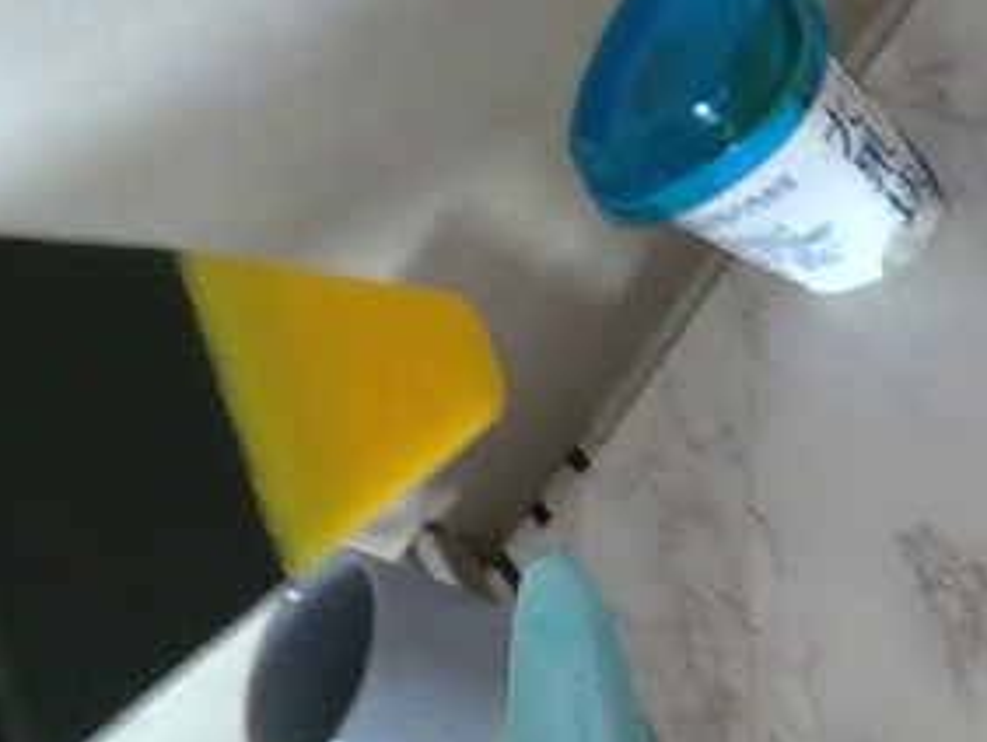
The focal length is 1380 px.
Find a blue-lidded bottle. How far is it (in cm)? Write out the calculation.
Position in the image: (722, 120)
Opposite edges: (596, 53), (924, 164)
Apparent size = sqrt((924 - 596)^2 + (164 - 53)^2) = 346 px
True size ≈ 11.6 cm
Depth = focal length * true size / apparent size = 1380 * 11.6 / 346 = 46.3 cm
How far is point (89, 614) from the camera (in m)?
0.143
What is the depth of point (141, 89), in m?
0.495
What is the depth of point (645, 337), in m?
0.653
